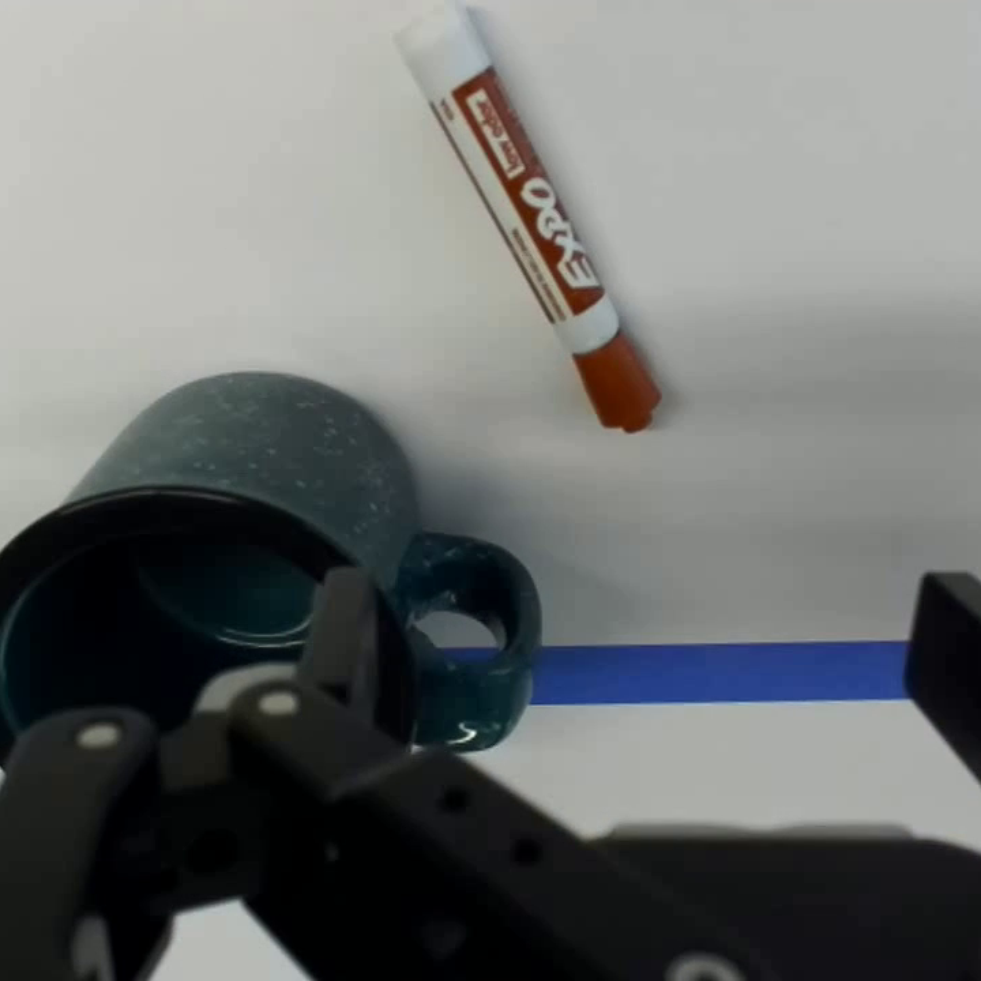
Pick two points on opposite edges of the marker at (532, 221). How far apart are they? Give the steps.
Real size ≈ 1.7 cm
Edges: (503, 236), (564, 206)
Size in the image = sqrt((564 - 503)^2 + (236 - 206)^2) = 68 px
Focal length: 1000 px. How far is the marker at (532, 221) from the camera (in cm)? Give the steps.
Depth = focal length * real size / size in the image = 1000 * 1.7 / 68 = 25.0 cm
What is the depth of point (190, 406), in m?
0.257
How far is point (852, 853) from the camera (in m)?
0.094
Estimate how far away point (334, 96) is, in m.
0.253
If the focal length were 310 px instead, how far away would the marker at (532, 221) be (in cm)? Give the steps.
Depth = focal length * real size / size in the image = 310 * 1.7 / 68 = 7.8 cm
